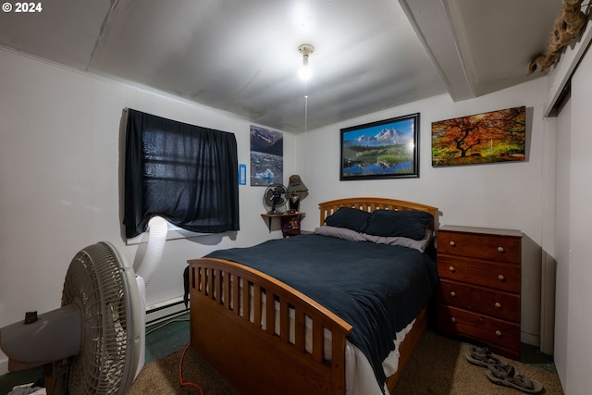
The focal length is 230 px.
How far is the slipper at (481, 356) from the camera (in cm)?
172.9
